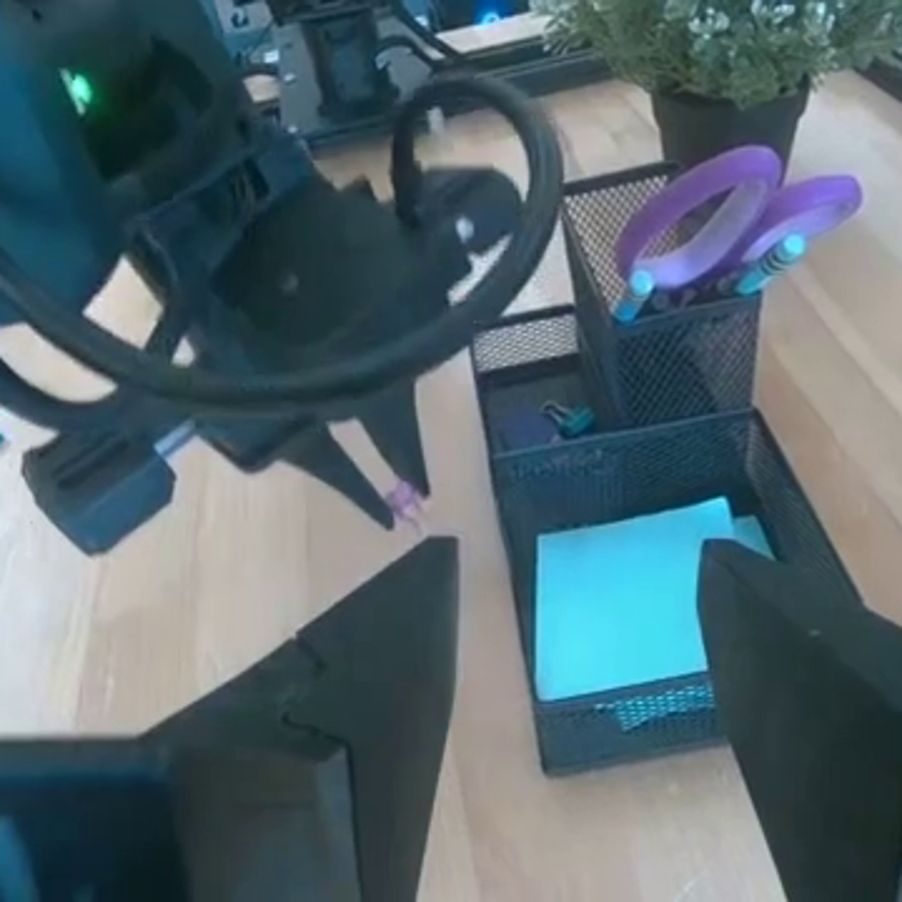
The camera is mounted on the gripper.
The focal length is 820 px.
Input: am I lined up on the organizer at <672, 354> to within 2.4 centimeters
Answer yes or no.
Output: no
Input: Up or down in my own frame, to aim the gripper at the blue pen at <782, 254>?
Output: up
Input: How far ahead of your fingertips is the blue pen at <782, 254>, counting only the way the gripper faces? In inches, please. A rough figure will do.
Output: 6 inches
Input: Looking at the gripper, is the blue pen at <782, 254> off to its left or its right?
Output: right
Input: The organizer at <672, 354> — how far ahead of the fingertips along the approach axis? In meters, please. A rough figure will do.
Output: 0.19 meters
